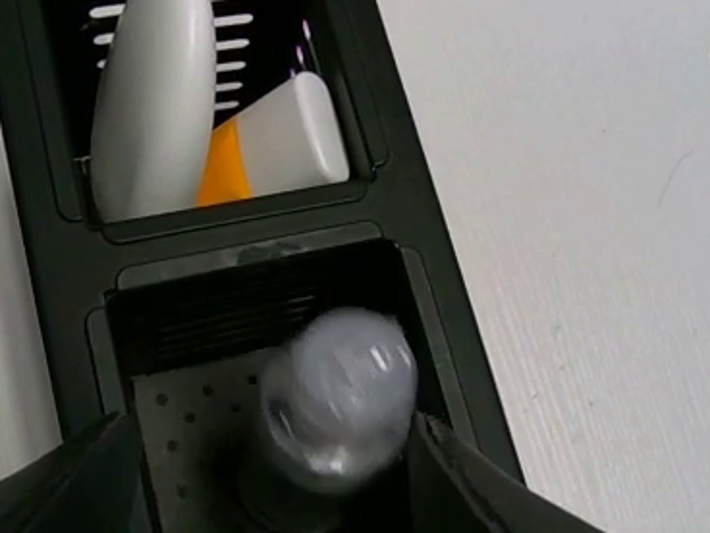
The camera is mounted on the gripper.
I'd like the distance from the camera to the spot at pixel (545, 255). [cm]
35.9 cm
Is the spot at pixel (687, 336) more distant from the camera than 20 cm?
yes
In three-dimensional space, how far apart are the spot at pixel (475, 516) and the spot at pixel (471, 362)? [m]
0.101 m
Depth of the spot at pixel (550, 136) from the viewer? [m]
0.381 m
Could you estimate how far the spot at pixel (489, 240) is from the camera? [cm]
35.4 cm
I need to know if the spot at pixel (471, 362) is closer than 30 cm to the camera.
yes
